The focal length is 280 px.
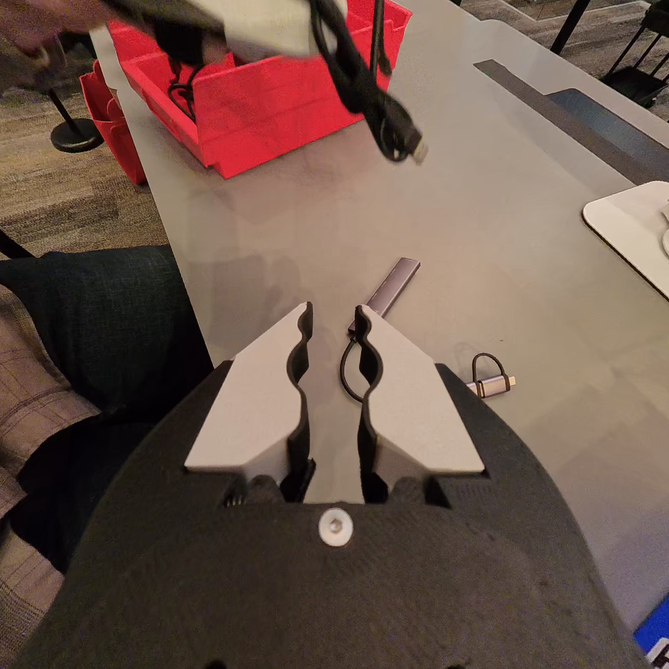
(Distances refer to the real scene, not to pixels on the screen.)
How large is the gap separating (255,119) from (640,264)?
0.452m

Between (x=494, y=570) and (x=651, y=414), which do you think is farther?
(x=651, y=414)

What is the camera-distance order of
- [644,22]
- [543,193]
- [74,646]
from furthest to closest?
[644,22] → [543,193] → [74,646]

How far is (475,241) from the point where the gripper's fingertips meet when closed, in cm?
24.8

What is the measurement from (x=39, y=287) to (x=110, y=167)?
153.3cm

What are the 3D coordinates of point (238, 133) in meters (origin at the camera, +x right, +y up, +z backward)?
(-0.105, 0.218, -0.305)

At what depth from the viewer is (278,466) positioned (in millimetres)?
69

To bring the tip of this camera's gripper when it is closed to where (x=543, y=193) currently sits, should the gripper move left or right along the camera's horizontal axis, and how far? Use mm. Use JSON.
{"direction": "right", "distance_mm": 267}

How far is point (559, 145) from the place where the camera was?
407mm

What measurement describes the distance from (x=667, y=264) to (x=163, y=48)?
1.623 ft

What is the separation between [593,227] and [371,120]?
0.325m

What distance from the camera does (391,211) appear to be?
33.4 centimetres

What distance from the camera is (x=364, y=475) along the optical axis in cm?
21.1

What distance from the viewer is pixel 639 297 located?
0.973 feet

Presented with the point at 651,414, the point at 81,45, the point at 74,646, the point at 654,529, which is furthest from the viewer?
the point at 81,45

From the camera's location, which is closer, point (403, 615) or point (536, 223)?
point (403, 615)

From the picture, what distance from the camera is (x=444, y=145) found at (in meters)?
0.395

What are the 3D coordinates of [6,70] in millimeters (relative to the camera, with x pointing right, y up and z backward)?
(-220, 177, -188)

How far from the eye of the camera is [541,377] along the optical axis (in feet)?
0.830

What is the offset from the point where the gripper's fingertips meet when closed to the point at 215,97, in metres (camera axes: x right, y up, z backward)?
(-0.112, 0.207, -0.111)

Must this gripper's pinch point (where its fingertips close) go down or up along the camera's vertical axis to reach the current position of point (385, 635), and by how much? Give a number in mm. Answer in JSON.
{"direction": "down", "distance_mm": 57}

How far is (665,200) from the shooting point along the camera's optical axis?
0.358 m

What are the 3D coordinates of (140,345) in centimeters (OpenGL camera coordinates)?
(-20.6, -1.1, -29.8)

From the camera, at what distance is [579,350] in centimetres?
26.6

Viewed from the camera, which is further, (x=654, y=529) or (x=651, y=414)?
(x=651, y=414)

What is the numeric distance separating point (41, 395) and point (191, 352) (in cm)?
12.6

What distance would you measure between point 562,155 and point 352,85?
0.413 metres
